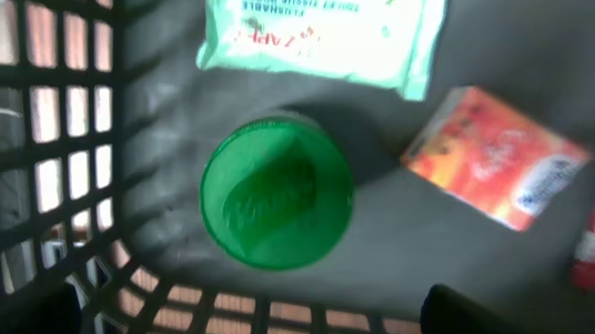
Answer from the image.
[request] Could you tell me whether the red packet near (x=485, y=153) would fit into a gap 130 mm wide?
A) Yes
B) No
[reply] A)
